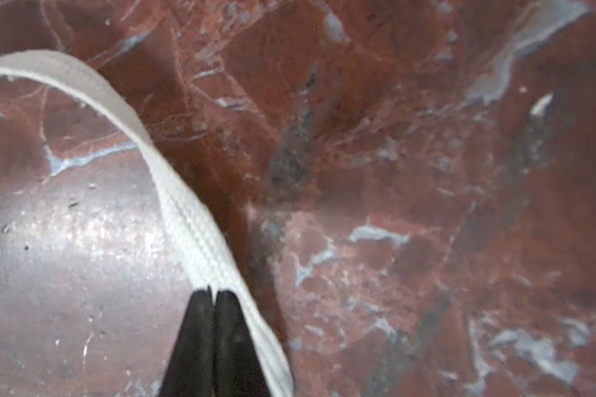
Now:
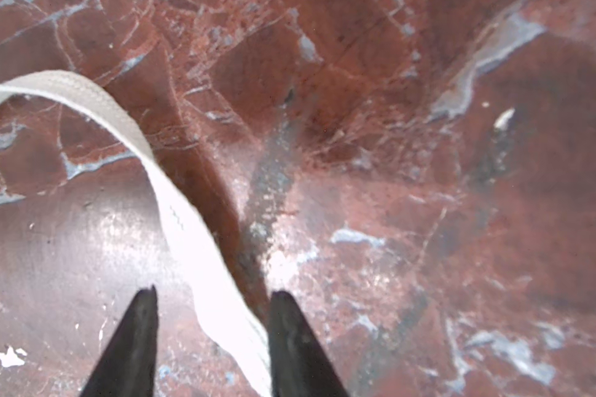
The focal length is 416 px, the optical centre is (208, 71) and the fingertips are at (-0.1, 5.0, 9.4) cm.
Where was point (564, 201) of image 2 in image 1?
out of view
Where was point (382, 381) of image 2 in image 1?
[398, 387]
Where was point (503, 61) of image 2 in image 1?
[544, 43]
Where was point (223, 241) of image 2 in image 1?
[233, 242]
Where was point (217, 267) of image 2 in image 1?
[229, 271]
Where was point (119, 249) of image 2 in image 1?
[110, 254]
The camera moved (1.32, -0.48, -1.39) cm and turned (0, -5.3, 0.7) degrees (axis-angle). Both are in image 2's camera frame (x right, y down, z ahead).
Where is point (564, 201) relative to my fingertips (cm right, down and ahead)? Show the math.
In image 1: out of view, so can't triangulate
Estimated depth ≈ 10.4 cm
Right of the camera ≈ 9.0 cm
Down from the camera ≈ 3.0 cm
From the fingertips = (right, down, depth) - fingertips = (9.0, 3.0, 10.4) - (-0.1, 5.0, 9.4) = (9.1, -2.0, 1.0) cm
Between the fingers? no
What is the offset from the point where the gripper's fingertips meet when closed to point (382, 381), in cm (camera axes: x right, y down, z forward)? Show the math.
In image 1: (398, 387)
Lens distortion: small
With the camera's turn undone = (398, 387) rotated by (0, 5.3, -0.7) degrees = (451, 400)
Disparity in x = 451 - 382 = 69 px
Pixels from centre = 451 - 208 = 243 px
Depth = (focal length · move right - pixels from centre · move ahead) / disparity = (416 · 1.32 - 243 · (-1.39)) / 69 = (549.12 - (-337.77)) / 69 = 886.89 / 69 = 12.9 cm
Right of the camera ≈ 5.4 cm
Down from the camera ≈ 9.0 cm
From the fingertips = (right, down, depth) - fingertips = (5.4, 9.0, 12.9) - (-0.1, 5.0, 9.4) = (5.5, 4.0, 3.5) cm
Between the fingers? no
